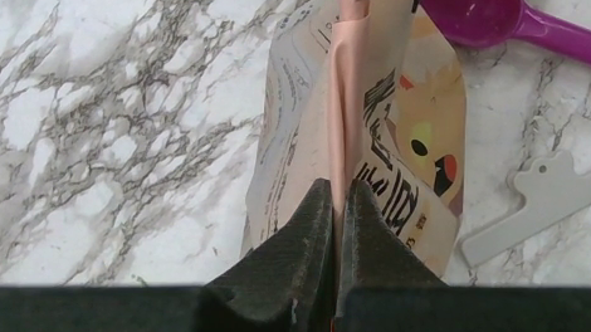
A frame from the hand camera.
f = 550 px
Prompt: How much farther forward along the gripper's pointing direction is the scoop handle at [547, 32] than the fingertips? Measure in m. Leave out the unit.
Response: 0.212

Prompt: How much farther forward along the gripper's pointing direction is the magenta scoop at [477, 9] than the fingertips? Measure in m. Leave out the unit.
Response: 0.251

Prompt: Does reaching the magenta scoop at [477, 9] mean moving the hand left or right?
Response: right

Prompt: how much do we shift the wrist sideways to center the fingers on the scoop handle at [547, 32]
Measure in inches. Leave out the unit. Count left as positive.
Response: -5.3

